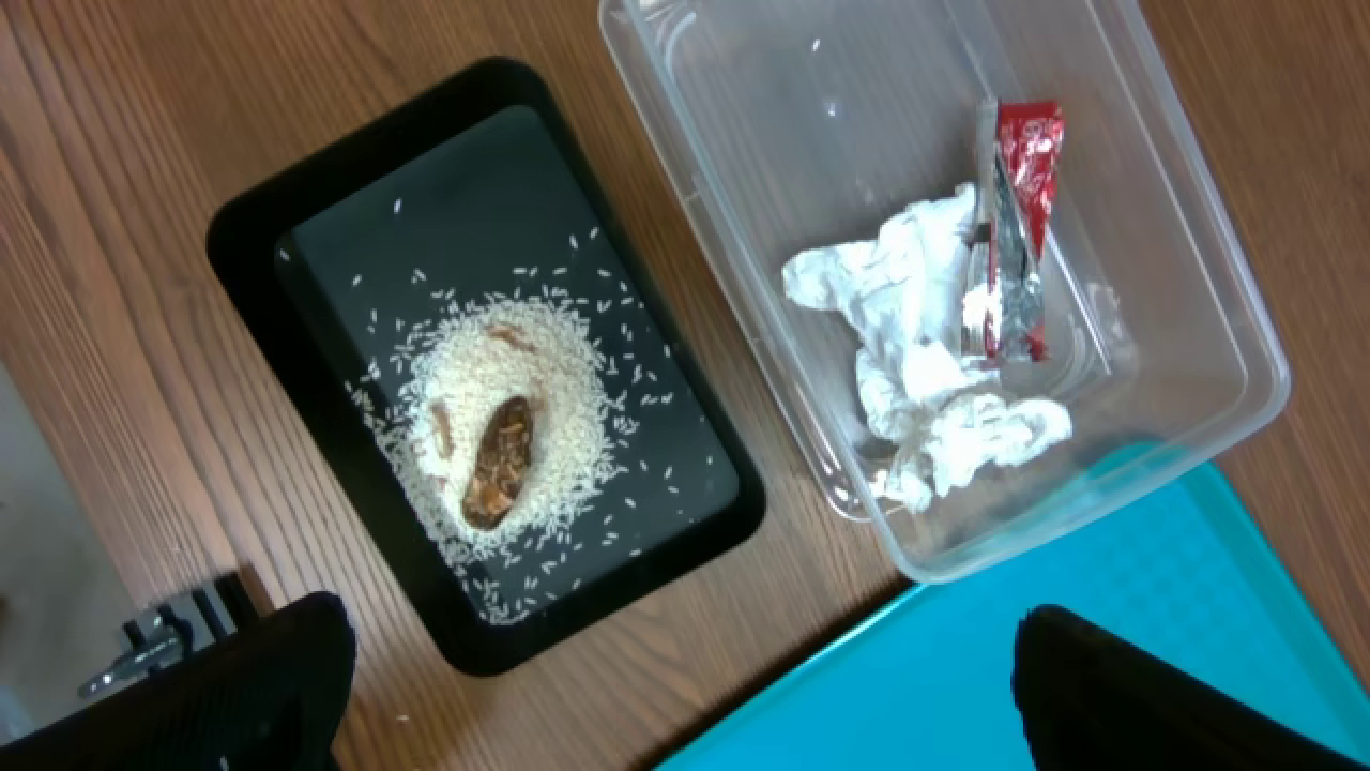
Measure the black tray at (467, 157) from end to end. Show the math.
Actual span ≈ 28.1 cm
Edges: (355, 134), (617, 606)
Span in pixels = √((617 − 355)² + (606 − 134)²) = 540 px
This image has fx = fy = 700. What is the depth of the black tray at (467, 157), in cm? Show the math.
Distance from the camera = focal length × actual span ÷ span in pixels = 700 × 28.1 ÷ 540 = 36.4 cm
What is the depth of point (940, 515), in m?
0.393
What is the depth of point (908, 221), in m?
0.328
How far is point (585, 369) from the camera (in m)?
0.379
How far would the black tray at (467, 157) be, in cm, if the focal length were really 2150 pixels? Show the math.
Distance from the camera = focal length × actual span ÷ span in pixels = 2150 × 28.1 ÷ 540 = 111.9 cm
